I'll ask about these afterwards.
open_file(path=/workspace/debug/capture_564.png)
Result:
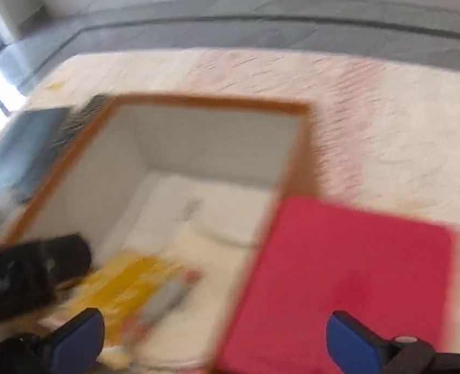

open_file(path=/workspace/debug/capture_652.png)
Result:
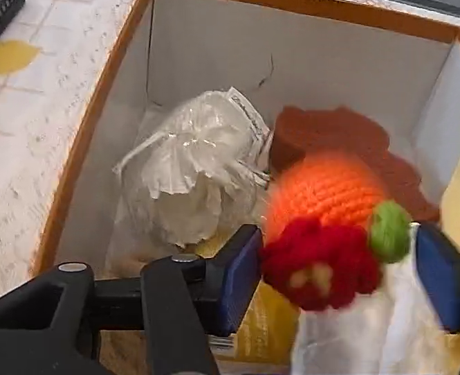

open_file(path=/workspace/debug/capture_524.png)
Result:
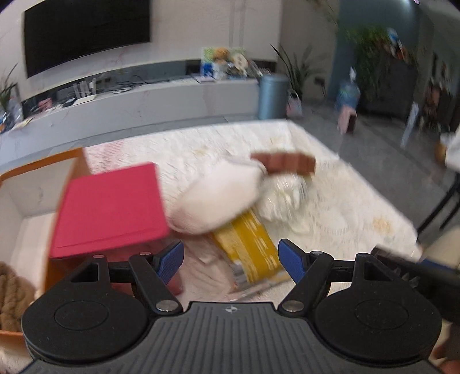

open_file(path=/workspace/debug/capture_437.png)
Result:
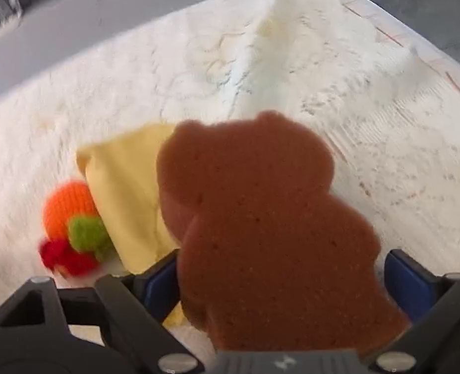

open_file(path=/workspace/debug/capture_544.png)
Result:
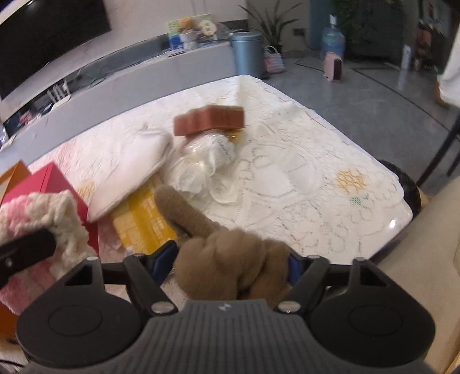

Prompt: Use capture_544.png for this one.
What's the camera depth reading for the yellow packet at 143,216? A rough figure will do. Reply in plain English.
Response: The range from the camera to the yellow packet at 143,216 is 21 cm.

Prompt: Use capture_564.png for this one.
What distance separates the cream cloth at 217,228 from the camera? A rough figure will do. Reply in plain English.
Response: The range from the camera to the cream cloth at 217,228 is 39 cm.

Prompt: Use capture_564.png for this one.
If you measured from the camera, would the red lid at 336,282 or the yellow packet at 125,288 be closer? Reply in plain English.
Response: Comparing the red lid at 336,282 and the yellow packet at 125,288, the smaller distance from the camera belongs to the red lid.

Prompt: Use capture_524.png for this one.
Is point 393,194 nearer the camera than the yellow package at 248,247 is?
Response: No.

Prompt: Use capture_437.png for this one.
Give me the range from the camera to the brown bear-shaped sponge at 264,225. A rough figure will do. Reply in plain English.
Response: The distance from the camera to the brown bear-shaped sponge at 264,225 is 11 cm.

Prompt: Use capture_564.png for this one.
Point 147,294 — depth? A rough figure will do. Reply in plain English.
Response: The range from the camera to point 147,294 is 30 cm.

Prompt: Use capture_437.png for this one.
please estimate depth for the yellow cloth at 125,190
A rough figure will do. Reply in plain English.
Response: Seen from the camera, the yellow cloth at 125,190 lies at a depth of 18 cm.

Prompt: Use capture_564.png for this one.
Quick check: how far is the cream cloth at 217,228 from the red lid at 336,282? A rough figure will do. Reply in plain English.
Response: The vector from the cream cloth at 217,228 to the red lid at 336,282 has a length of 19 cm.

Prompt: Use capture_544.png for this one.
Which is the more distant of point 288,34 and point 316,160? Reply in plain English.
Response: When point 288,34 and point 316,160 are compared by camera distance, the farther is point 288,34.

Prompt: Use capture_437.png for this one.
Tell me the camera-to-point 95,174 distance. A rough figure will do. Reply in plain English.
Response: Point 95,174 is at a depth of 18 cm.

